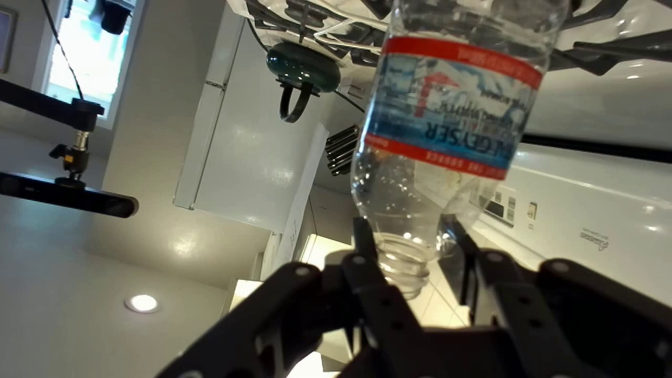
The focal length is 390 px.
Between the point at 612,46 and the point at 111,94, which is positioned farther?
the point at 111,94

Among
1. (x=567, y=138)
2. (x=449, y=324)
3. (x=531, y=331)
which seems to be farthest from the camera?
(x=449, y=324)

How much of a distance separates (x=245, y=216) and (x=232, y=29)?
808 millimetres

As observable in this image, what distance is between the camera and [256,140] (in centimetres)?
171.8

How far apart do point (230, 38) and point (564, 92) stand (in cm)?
143.3

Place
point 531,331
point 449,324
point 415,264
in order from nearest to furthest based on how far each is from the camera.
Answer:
point 531,331
point 415,264
point 449,324

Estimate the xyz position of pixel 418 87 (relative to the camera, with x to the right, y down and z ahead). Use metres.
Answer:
(0.026, -0.034, 0.125)

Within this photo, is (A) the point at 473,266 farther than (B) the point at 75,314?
No

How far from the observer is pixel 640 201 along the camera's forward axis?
1.182 ft

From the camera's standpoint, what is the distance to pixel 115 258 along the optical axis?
243.0cm

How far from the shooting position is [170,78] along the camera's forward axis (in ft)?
7.62

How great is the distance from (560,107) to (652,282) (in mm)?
266

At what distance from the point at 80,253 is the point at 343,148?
2.11 metres

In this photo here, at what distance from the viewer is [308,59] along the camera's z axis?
98.7cm

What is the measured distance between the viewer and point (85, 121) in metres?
0.50

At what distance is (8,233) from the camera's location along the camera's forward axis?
91.80 inches

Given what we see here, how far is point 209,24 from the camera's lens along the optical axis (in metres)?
2.31

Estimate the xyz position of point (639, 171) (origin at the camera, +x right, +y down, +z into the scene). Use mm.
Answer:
(284, -19, 363)

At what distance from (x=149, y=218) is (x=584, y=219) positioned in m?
2.48

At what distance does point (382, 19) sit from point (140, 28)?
2340mm

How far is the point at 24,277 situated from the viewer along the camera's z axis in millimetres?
2026

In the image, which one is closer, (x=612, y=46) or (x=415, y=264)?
(x=415, y=264)

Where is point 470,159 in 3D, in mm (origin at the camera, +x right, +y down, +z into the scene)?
(43, -11, 125)
